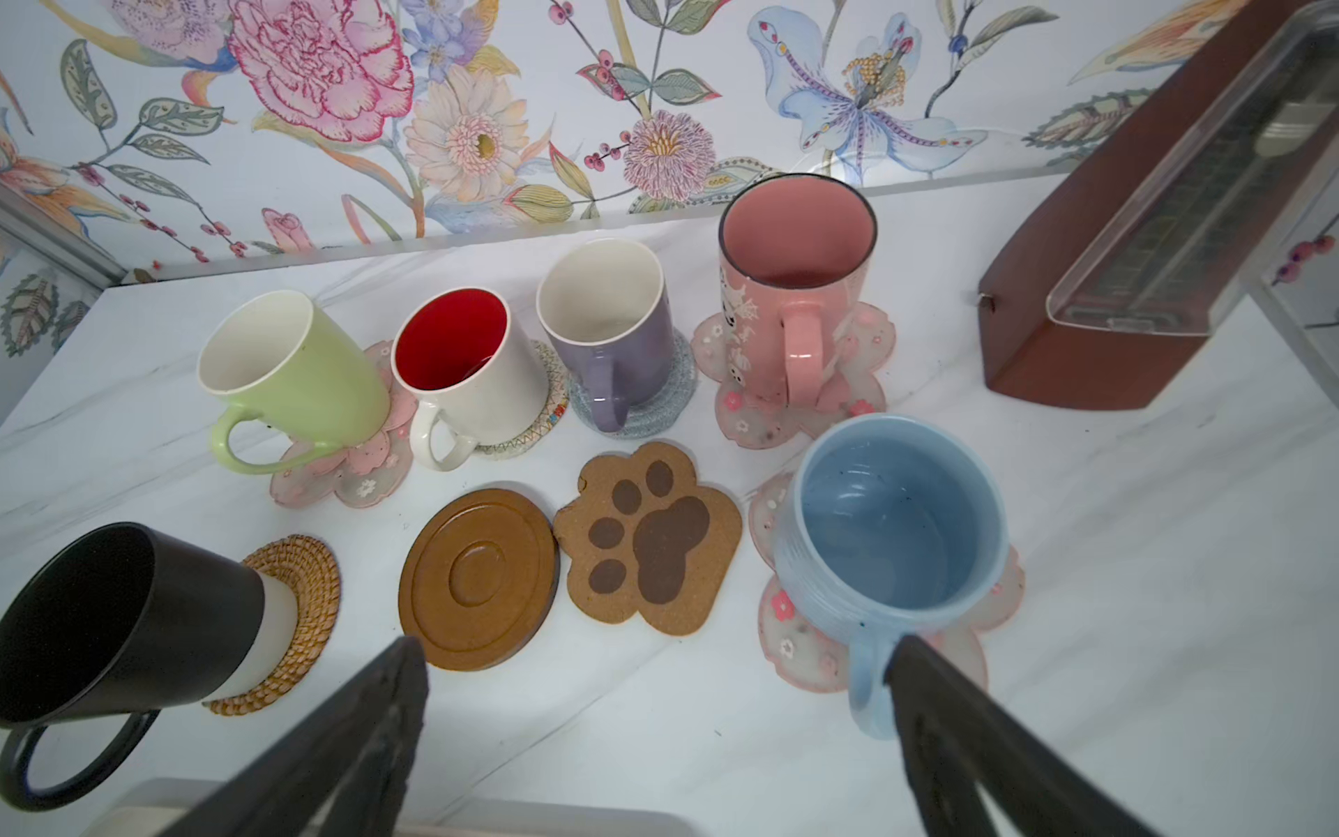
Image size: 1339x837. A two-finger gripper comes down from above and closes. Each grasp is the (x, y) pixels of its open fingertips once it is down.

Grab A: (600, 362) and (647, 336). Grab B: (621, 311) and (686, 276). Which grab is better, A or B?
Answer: B

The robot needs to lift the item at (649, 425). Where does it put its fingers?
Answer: [[563, 381], [683, 317]]

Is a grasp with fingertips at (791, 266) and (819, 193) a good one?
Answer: Yes

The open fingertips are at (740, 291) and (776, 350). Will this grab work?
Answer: No

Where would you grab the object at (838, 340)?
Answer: [[704, 297], [838, 373]]

